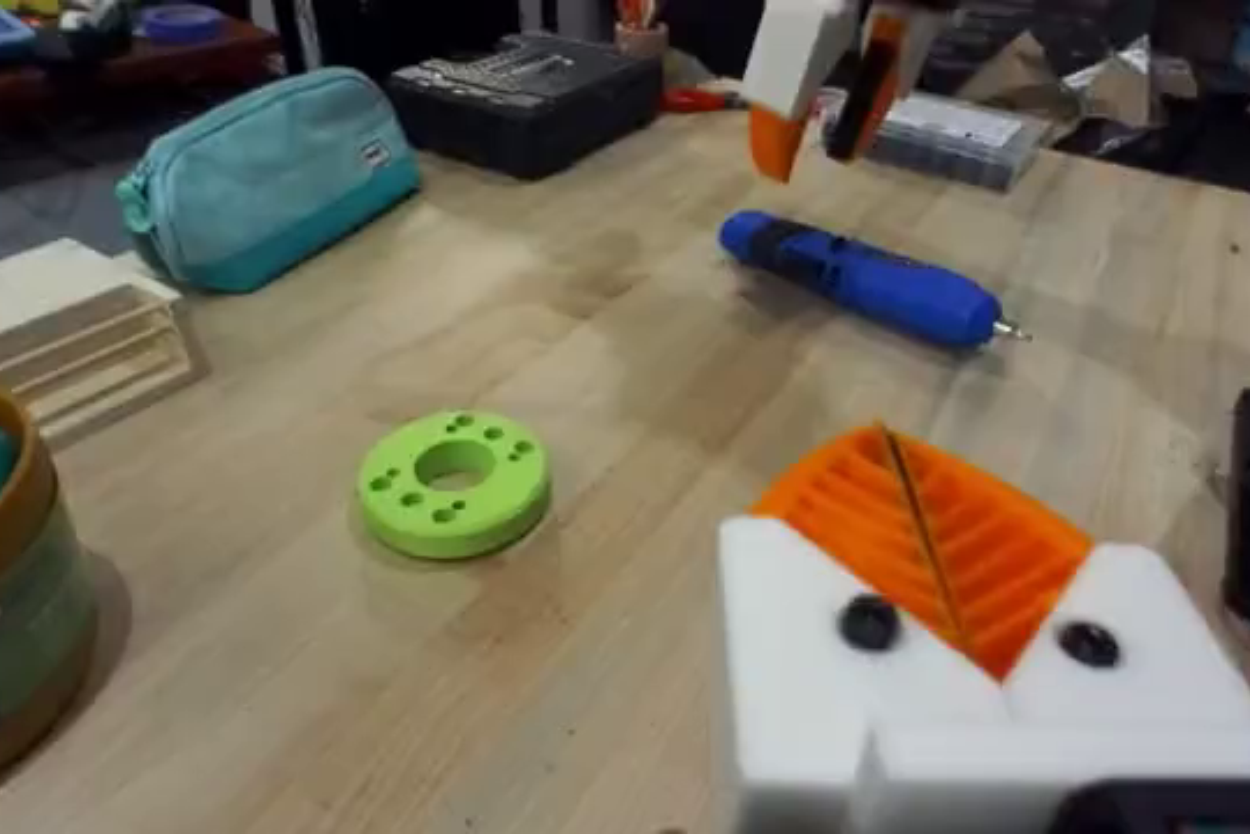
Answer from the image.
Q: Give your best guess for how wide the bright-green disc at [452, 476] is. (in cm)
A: 8.7 cm.
